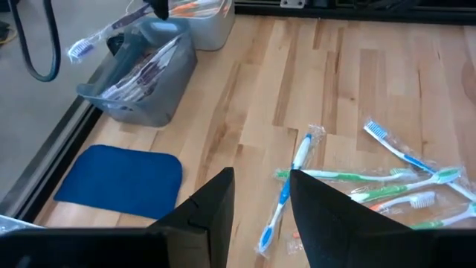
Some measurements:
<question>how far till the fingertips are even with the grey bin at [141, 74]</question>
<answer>About 33.9 cm</answer>
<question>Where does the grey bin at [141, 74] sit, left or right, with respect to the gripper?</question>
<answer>Left</answer>
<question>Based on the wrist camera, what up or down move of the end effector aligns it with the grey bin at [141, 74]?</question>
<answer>Up 1.3 cm</answer>
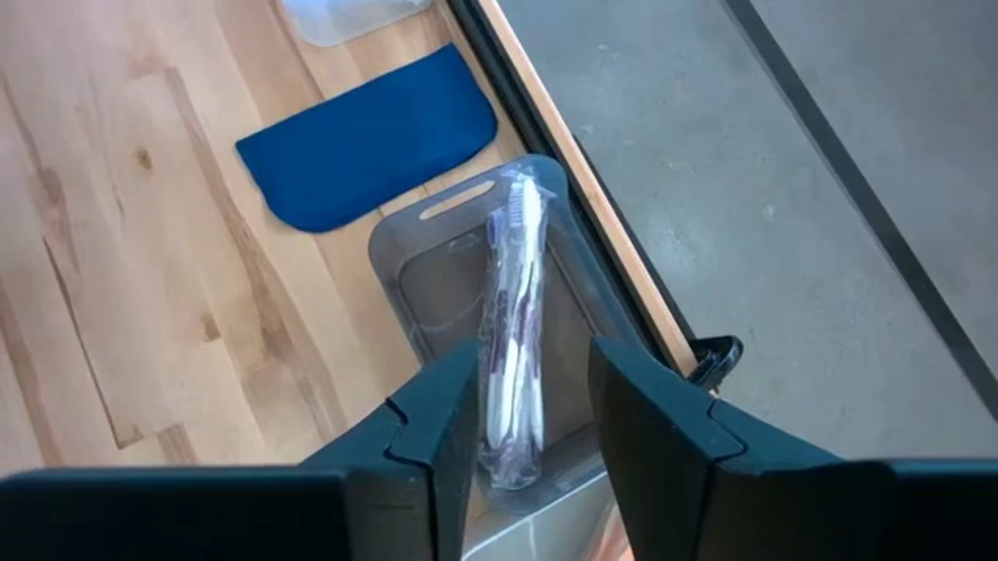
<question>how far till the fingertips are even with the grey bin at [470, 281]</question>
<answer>About 26.7 cm</answer>
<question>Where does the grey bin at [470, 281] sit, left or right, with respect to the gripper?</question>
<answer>Left</answer>
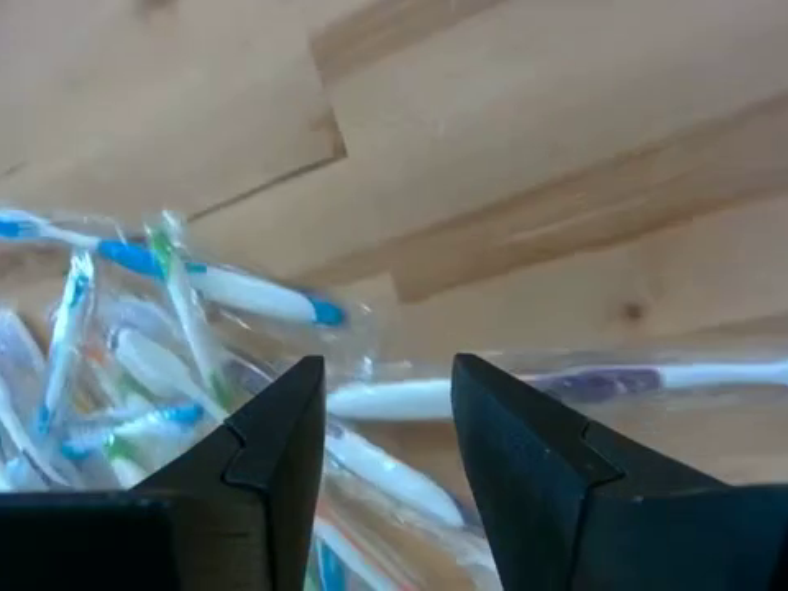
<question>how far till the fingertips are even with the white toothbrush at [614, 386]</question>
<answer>About 5.6 cm</answer>
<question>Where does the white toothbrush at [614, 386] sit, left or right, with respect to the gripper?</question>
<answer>Right</answer>
